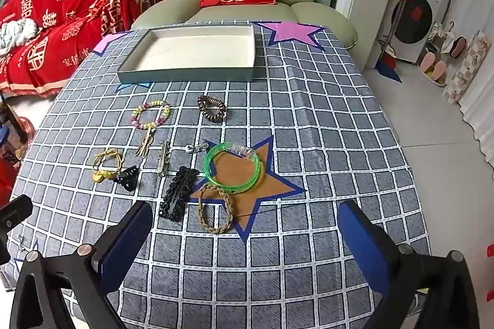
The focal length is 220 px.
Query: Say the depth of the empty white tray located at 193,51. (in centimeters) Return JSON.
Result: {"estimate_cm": 48.4}
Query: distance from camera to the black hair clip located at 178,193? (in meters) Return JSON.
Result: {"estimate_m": 0.273}
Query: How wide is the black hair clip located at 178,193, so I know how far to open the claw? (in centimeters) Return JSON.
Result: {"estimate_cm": 3.1}
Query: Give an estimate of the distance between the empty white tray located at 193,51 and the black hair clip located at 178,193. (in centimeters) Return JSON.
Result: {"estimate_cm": 35.5}
